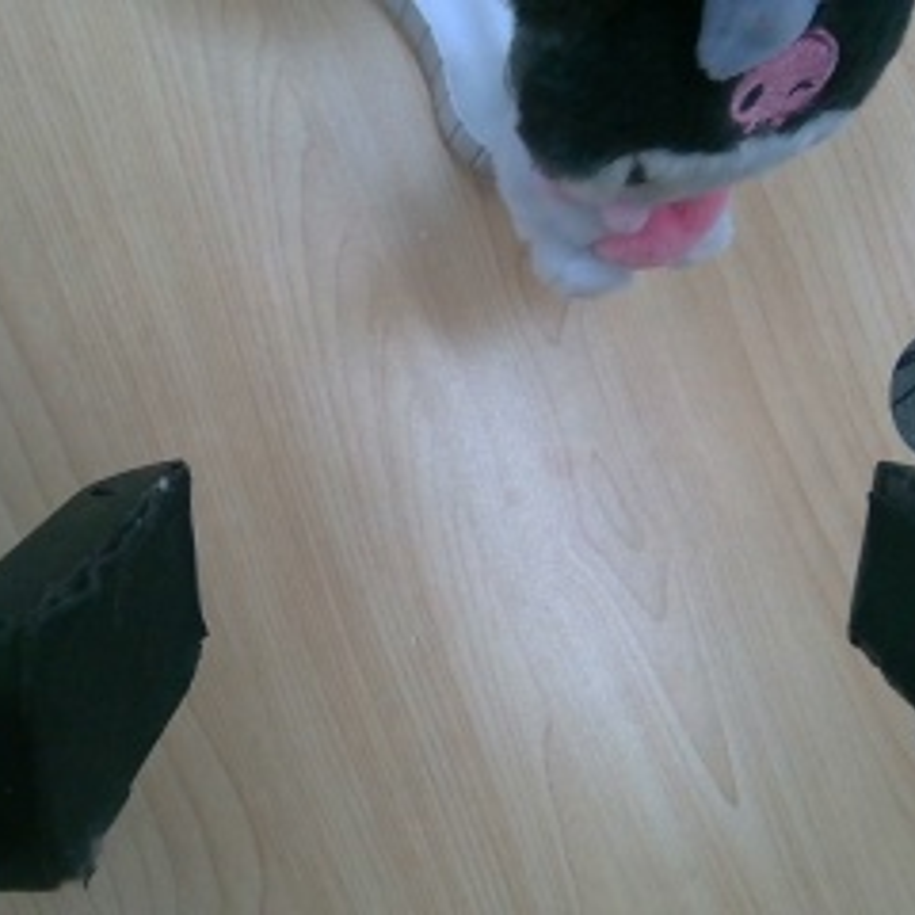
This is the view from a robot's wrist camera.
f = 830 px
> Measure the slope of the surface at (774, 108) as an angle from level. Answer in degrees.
57 deg
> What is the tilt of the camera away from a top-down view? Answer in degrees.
12 deg
